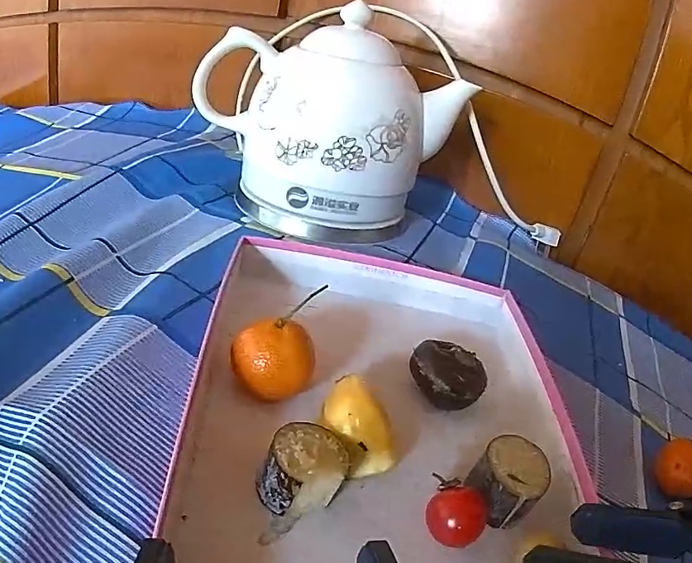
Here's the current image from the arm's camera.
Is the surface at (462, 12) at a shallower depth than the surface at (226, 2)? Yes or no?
yes

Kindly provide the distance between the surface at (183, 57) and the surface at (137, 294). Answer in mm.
453 millimeters

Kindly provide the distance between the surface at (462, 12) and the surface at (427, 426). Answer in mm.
It's about 442 millimeters.

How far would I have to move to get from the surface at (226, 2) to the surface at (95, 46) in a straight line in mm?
I'd say 225 millimeters.

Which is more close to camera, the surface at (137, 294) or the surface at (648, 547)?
The surface at (648, 547) is in front.

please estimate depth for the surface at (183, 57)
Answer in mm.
That's 610 millimeters.

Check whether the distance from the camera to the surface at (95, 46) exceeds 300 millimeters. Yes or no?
yes

